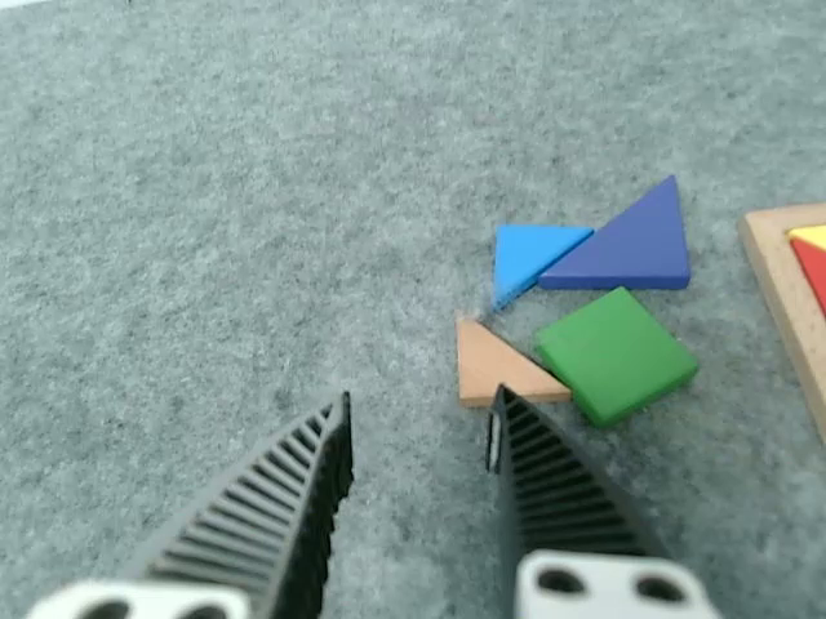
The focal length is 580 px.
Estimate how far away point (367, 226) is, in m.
0.211
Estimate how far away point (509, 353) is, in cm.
17.9
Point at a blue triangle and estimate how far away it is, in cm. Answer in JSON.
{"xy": [638, 252], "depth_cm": 19.4}
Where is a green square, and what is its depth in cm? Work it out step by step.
Location: (609, 348)
Endpoints: (587, 304), (645, 405)
Span in pixels = √((645 - 587)² + (405 - 304)²) = 116 px
True span ≈ 3.3 cm
Depth = focal length · true span / span in pixels = 580 · 3.3 / 116 = 16.5 cm
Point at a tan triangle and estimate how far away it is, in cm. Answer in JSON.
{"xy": [488, 361], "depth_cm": 17.9}
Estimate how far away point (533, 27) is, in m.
0.261
